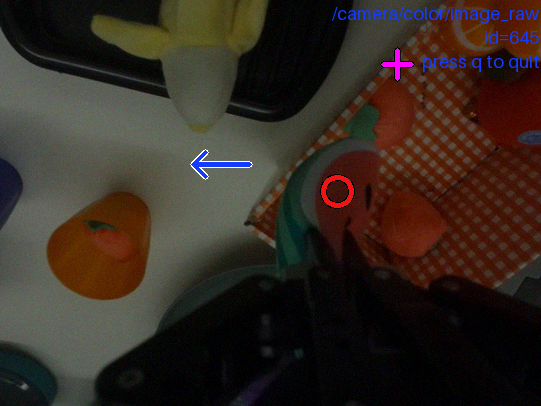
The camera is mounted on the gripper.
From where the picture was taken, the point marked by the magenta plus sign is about 247 millimetres away.
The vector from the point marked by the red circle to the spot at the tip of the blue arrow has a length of 233 millimetres.
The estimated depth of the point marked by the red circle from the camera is 167 millimetres.
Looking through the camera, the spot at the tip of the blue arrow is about 376 millimetres away.
